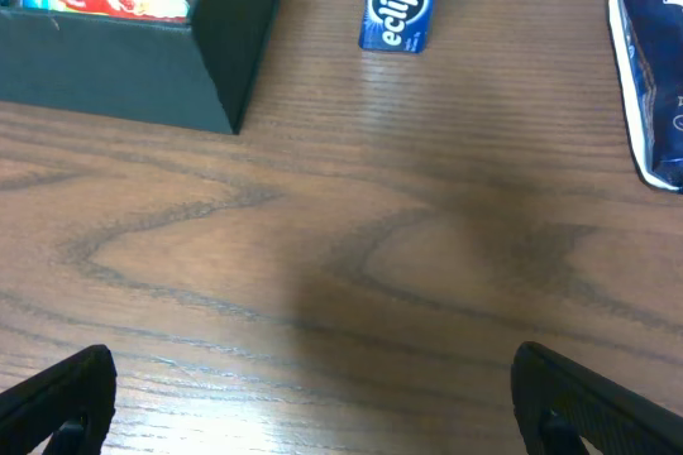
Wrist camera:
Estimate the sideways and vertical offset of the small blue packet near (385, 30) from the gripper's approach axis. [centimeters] right by 4.3, up by 7.6
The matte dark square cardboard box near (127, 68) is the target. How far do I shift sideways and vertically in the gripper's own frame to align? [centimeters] left by 8.5, up by 5.9
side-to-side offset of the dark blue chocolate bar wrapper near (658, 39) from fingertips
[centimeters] right by 18.3
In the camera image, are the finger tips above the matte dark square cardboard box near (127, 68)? no
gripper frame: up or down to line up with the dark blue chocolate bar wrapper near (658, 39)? up
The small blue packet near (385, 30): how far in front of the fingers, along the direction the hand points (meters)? 0.183
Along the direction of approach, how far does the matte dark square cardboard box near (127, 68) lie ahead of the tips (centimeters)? 13.2
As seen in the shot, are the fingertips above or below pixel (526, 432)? above
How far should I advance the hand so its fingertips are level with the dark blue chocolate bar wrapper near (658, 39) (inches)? 6.5
